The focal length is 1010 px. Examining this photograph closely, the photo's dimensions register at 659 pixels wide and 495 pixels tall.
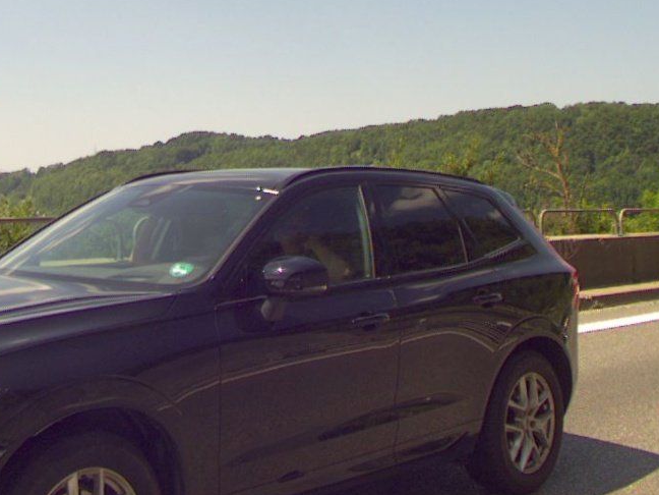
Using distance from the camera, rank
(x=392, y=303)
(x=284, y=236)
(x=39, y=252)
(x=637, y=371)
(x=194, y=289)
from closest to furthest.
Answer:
(x=194, y=289) → (x=284, y=236) → (x=392, y=303) → (x=39, y=252) → (x=637, y=371)

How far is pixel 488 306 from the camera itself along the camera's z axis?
5152mm

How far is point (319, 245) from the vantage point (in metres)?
5.00

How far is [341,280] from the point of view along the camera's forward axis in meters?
4.16

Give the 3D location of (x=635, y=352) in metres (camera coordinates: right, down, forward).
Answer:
(2.78, 0.93, 10.26)

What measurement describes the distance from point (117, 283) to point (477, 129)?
61.3 feet

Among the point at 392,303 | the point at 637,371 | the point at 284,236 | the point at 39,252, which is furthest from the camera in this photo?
the point at 637,371

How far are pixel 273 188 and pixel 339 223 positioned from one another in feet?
1.75

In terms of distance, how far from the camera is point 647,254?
17076 mm

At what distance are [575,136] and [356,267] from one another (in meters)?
22.3

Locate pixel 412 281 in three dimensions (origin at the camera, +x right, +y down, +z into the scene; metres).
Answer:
(0.35, 0.14, 4.73)

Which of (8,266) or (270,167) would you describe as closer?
(8,266)

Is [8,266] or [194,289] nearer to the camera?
[194,289]

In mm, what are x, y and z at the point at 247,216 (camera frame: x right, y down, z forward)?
(-451, -159, 5459)

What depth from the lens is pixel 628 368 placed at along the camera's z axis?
9.37 meters

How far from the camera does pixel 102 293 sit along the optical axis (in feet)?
12.6

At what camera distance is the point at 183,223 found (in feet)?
18.0

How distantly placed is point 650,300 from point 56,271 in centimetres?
1210

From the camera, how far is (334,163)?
5.04 metres

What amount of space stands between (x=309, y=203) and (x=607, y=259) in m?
12.3

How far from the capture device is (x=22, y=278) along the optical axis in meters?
4.09

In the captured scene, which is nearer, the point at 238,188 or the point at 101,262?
the point at 101,262

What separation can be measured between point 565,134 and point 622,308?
39.9 feet
